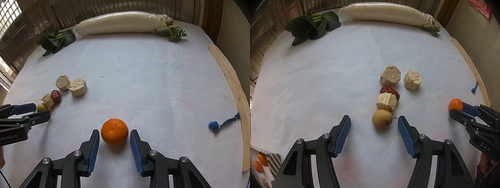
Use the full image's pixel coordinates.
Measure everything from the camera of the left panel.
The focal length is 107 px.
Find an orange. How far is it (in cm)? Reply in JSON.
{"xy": [115, 134], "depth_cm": 10.9}
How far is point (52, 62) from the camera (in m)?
0.27
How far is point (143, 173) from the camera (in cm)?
6.3
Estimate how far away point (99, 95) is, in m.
0.17
